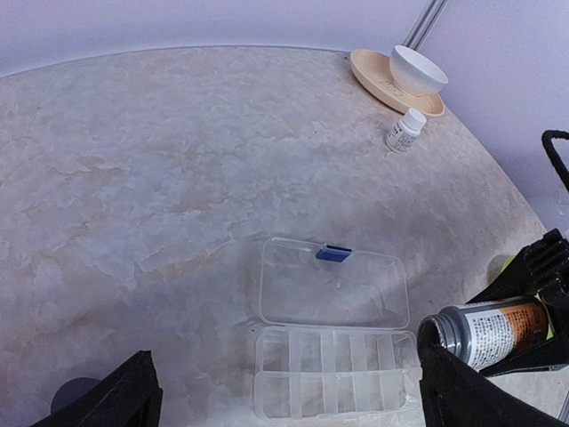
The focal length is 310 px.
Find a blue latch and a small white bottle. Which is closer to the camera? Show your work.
Blue latch: at (333, 253), depth ~ 25.9 cm
Small white bottle: at (405, 129), depth ~ 37.4 cm
Depths: 25.9 < 37.4
Answer: blue latch
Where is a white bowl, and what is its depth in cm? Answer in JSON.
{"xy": [418, 69], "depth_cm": 46.4}
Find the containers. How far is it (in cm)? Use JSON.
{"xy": [325, 373], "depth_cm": 20.9}
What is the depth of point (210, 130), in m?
0.32
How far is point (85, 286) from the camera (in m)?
0.19
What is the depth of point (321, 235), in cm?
28.3
